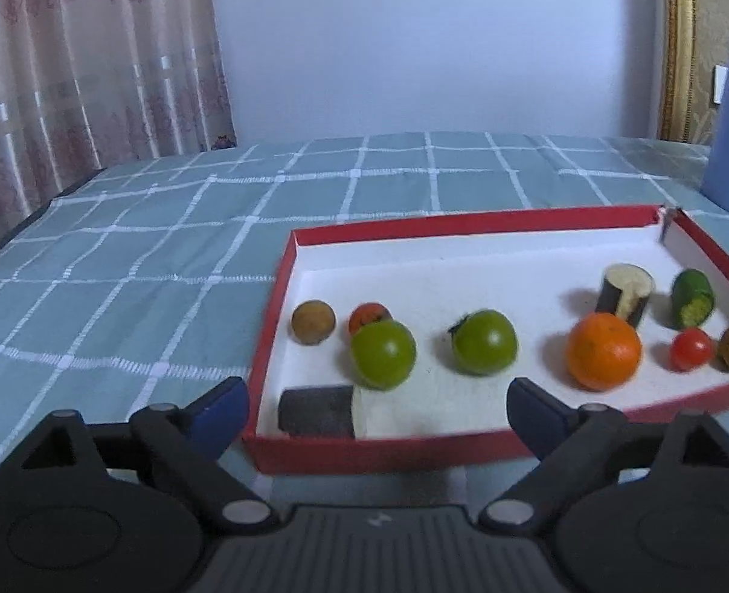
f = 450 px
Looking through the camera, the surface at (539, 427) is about 11.4 centimeters away.
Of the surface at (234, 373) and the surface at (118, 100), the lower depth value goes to the surface at (234, 373).
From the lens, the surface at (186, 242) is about 39.9 centimeters away.
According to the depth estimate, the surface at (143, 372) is 25.9 centimeters from the camera.
